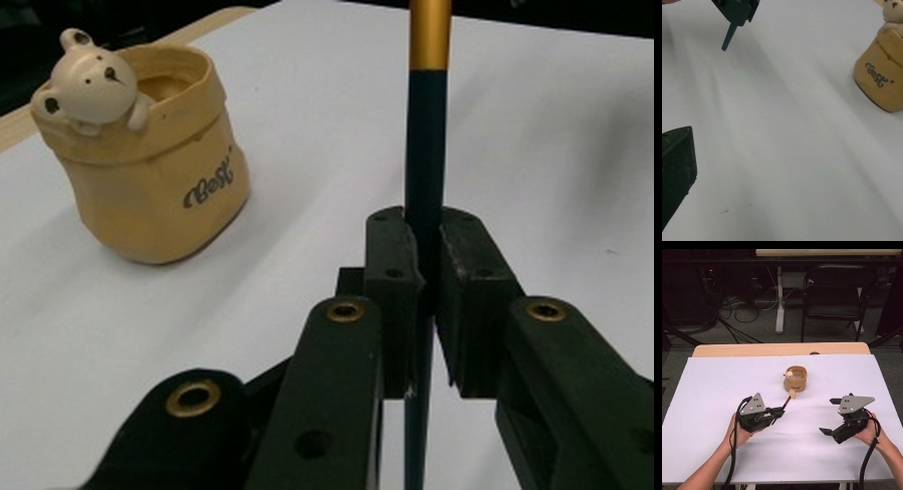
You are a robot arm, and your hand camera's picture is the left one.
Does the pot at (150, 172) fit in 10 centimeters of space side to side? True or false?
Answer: True.
